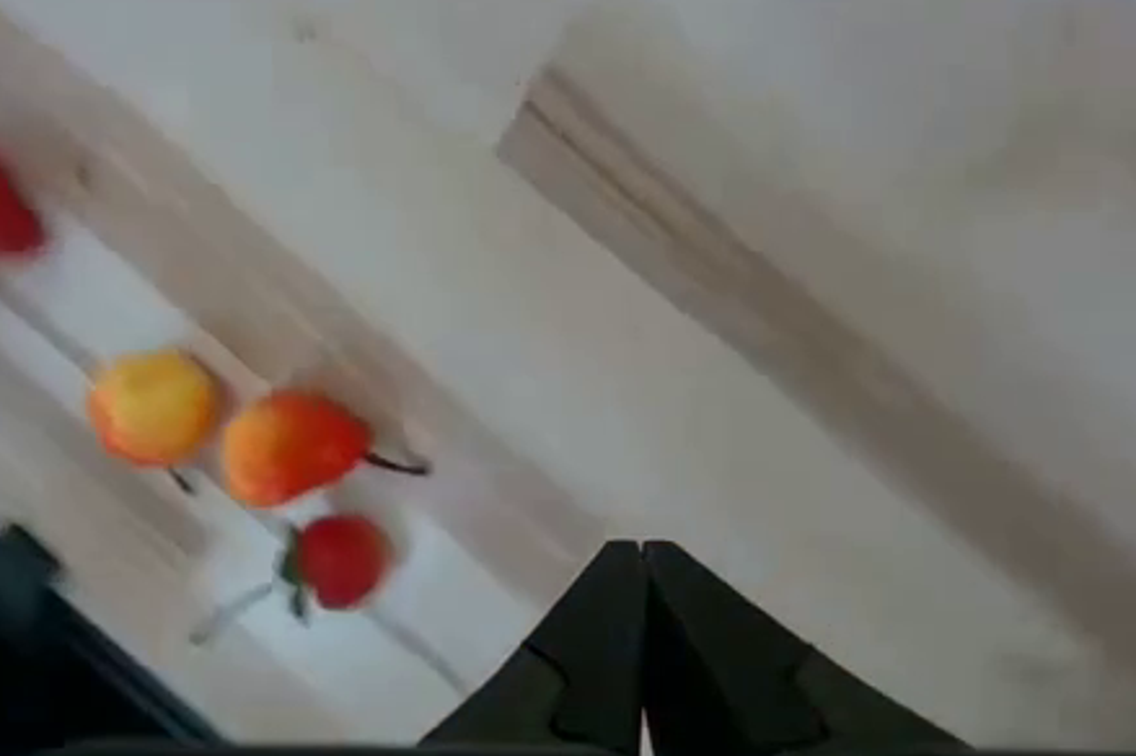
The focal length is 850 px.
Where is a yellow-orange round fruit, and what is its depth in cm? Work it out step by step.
Pixel: (156, 397)
Edges: (153, 353), (153, 464)
Span in the image = 464 - 353 = 111 px
Real span ≈ 2.9 cm
Distance from the camera = focal length * real span / span in the image = 850 * 2.9 / 111 = 22.2 cm
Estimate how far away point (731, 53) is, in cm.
15.5
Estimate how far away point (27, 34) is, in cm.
21.0
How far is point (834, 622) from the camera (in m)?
0.194
